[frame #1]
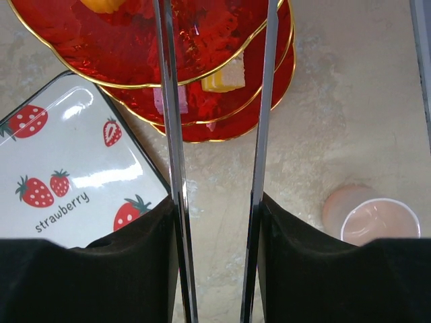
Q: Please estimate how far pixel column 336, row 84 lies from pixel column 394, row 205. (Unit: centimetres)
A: approximately 17.5 centimetres
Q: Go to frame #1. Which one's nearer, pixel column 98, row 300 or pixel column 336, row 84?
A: pixel column 98, row 300
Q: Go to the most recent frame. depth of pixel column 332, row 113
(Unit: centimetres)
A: approximately 36.9 centimetres
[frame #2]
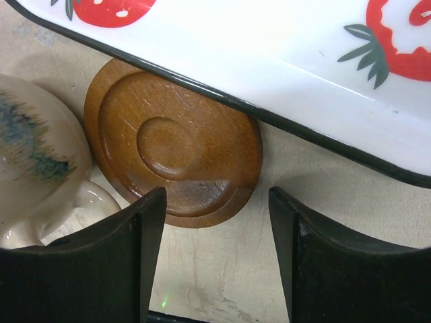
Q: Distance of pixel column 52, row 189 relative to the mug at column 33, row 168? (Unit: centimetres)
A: approximately 1.4 centimetres
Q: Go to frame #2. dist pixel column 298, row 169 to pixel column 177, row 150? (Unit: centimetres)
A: approximately 6.9 centimetres
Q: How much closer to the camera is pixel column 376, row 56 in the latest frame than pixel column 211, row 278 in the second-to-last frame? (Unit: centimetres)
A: 31.3 centimetres
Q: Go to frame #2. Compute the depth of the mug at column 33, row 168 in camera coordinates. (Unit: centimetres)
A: approximately 12.6 centimetres
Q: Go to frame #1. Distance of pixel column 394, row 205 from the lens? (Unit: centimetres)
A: approximately 30.8 centimetres
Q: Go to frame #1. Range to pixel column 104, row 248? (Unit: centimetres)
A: approximately 6.9 centimetres
